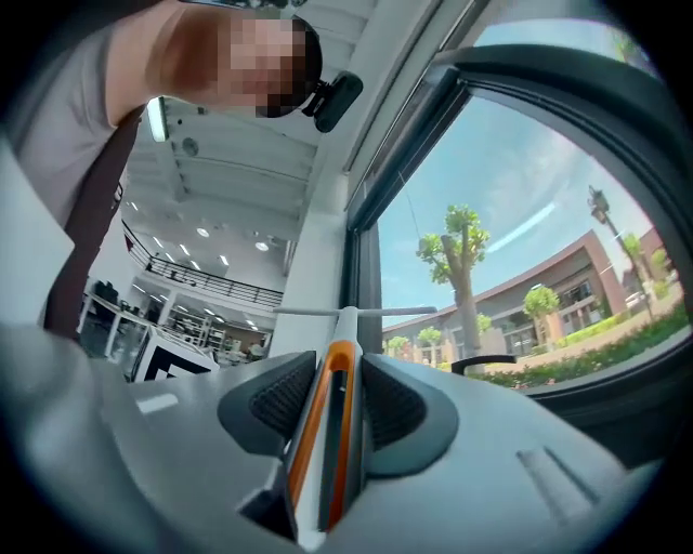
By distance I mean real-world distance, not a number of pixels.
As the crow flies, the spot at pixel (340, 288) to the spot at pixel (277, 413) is 70 centimeters.
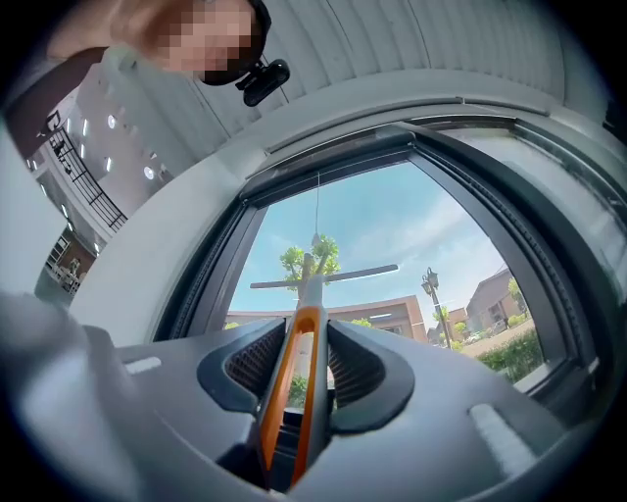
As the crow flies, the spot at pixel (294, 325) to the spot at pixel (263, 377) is 4 centimeters.
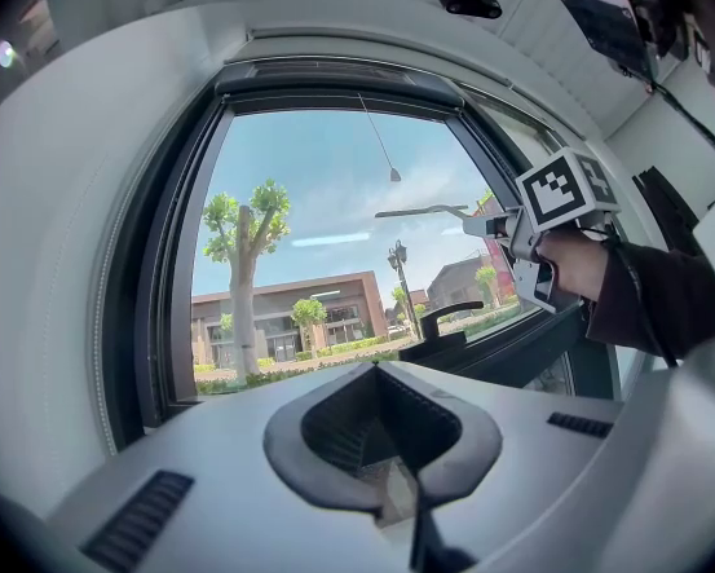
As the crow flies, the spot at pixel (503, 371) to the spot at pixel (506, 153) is 61 centimeters.
